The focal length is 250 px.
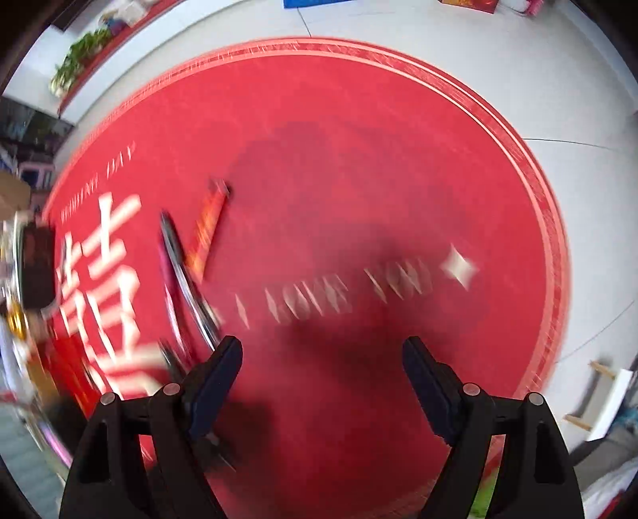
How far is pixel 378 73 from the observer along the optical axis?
16.3cm

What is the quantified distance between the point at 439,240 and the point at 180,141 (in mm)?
253

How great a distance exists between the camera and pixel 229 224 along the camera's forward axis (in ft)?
0.597

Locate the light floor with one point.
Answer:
(578, 120)

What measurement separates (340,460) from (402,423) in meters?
0.065

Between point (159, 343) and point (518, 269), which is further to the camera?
point (159, 343)

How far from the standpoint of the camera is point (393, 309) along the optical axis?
6.40 inches

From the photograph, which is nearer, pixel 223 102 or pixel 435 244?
pixel 435 244

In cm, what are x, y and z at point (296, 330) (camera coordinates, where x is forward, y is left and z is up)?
(17.3, 1.8, -4.2)

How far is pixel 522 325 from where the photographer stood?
14.4 cm

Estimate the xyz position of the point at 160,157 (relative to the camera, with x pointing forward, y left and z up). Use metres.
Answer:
(0.198, 0.169, 0.120)

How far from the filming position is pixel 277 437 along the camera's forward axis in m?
0.175

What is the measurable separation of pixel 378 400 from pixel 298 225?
0.468ft

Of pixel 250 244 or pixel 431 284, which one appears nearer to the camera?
pixel 431 284

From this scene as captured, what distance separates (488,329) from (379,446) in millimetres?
128

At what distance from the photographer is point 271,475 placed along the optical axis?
0.580 feet

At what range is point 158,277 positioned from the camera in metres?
0.194

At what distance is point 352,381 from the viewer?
16.7cm
